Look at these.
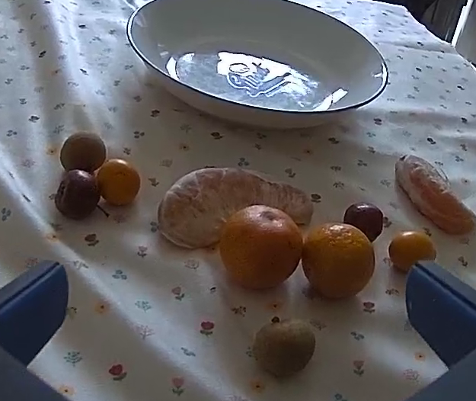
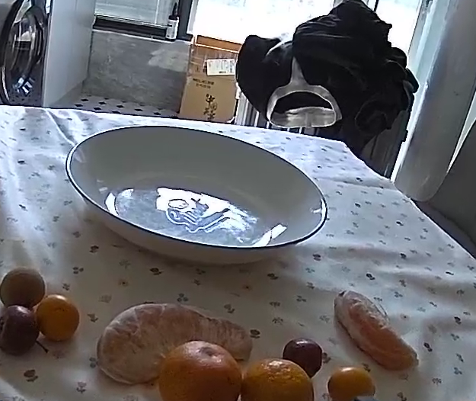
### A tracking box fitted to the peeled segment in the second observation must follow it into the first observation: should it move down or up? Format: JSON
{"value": "up"}

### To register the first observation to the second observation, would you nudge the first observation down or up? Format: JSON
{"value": "down"}

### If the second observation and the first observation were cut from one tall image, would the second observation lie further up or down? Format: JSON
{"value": "up"}

